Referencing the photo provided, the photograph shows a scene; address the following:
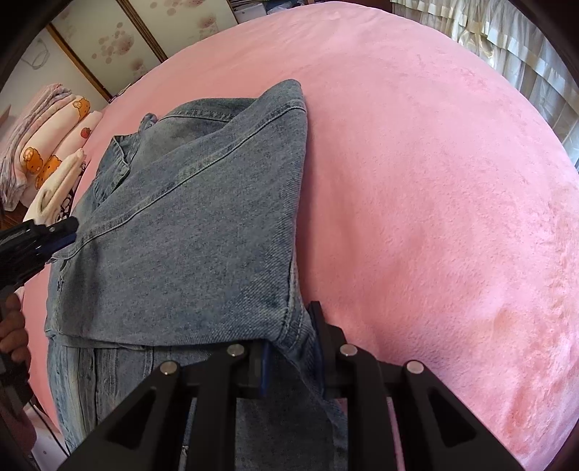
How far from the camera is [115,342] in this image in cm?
14.2

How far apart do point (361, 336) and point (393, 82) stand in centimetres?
24.0

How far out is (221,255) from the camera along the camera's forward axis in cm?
13.0

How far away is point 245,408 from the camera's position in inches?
3.86

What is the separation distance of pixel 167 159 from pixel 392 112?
22.3 cm

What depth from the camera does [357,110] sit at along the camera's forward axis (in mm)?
156

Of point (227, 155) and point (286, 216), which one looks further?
point (227, 155)

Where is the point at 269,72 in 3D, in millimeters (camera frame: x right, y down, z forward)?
(-31, -257, 246)

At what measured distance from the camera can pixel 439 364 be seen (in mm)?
85

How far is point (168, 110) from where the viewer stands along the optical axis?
0.989 feet

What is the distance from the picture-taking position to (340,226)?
123mm

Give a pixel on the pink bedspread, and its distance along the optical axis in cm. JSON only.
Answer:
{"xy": [416, 181], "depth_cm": 11.8}

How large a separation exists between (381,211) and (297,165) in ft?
0.20

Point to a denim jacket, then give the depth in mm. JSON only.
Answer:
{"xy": [188, 232], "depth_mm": 151}

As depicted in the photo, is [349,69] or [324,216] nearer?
[324,216]

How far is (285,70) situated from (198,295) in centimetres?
30.4

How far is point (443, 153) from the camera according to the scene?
0.12 meters

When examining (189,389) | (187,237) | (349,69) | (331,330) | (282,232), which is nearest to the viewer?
(189,389)

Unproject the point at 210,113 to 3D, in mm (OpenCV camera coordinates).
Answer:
(-83, -142, 189)
